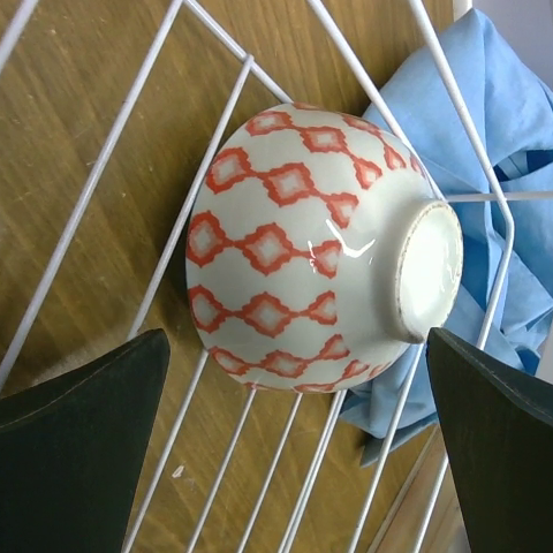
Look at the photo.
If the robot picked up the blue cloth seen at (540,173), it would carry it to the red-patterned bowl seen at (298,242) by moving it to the left in the frame.
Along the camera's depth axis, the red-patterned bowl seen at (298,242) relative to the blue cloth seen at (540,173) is closer.
